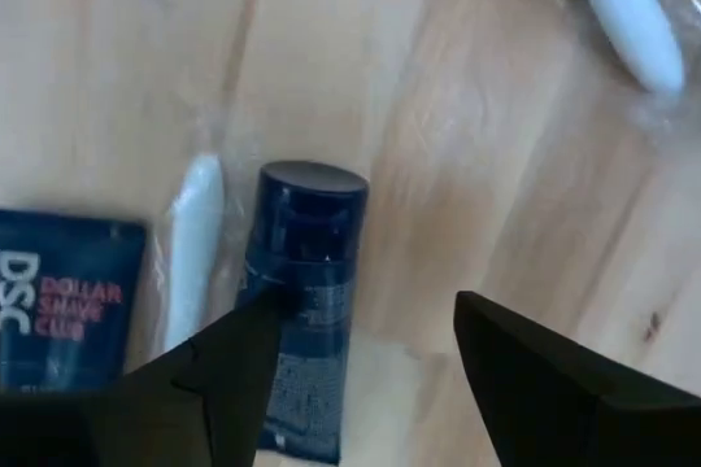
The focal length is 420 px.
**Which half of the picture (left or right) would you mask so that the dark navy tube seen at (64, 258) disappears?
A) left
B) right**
A

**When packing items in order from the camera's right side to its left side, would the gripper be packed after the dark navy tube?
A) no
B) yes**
A

